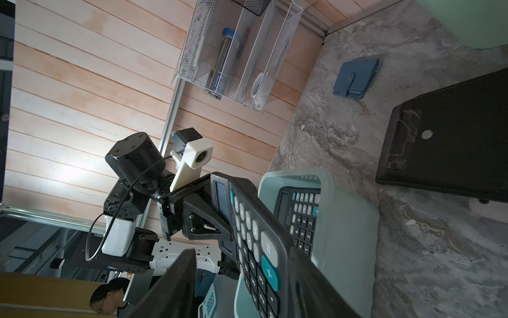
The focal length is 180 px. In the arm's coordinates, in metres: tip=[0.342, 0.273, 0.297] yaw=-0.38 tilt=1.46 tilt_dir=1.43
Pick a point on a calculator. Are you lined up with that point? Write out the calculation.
Calculator: at (297, 206)
Spot straight below the gripper: right of the image
Gap right in the image ≈ -0.145 m
Gap up in the image ≈ 0.172 m
Image right, in the arm's axes = (cos(yaw), sin(yaw)) = (cos(-0.38), sin(-0.38)) = (0.929, -0.371)
Image up, in the arm's axes = (-sin(yaw), cos(yaw)) = (0.371, 0.929)
Move = gap right × image right + gap up × image up = -0.145 × (0.929, -0.371) + 0.172 × (0.371, 0.929) = (-0.071, 0.214) m
New position = tip + move = (0.342, 0.273) + (-0.071, 0.214) = (0.271, 0.487) m
Distance to move = √((-0.071)² + 0.214²) = 0.225 m
Lined up (within 0.02 m)? 0.225 ≥ 0.02, so no
